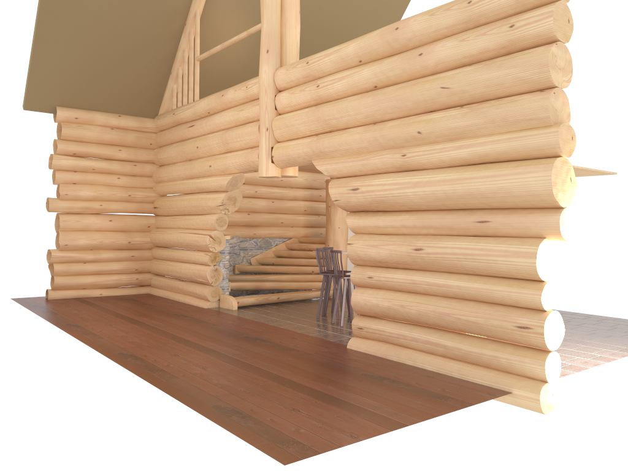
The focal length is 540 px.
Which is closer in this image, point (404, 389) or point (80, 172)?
point (404, 389)

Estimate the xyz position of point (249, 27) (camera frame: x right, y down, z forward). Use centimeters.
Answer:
(-158, -508, 1327)

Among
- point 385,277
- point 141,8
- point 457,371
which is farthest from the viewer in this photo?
point 141,8

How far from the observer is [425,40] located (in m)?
6.95

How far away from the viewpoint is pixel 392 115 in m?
7.34

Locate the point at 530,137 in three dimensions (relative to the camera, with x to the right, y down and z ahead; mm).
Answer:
(2266, -1025, 5700)

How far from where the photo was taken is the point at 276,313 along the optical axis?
1083cm

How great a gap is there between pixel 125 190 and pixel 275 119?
18.3 feet

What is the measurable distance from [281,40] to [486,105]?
4.83m

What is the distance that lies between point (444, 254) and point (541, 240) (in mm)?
1151

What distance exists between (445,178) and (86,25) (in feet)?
29.2

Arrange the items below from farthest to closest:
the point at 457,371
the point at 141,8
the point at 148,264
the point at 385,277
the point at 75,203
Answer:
the point at 148,264
the point at 75,203
the point at 141,8
the point at 385,277
the point at 457,371

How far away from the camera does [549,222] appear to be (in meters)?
5.58

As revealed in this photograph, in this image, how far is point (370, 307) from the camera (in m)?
7.48

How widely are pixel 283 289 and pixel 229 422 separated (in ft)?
26.0

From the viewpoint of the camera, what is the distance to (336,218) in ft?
43.5

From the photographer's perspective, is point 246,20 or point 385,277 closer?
point 385,277

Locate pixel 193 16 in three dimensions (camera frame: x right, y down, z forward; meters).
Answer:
(-2.72, -4.94, 12.28)

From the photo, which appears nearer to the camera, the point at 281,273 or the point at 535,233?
the point at 535,233

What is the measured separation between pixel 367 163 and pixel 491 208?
203 cm

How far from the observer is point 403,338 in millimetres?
7040

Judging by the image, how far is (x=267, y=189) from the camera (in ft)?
44.6

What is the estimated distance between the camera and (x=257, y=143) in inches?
393
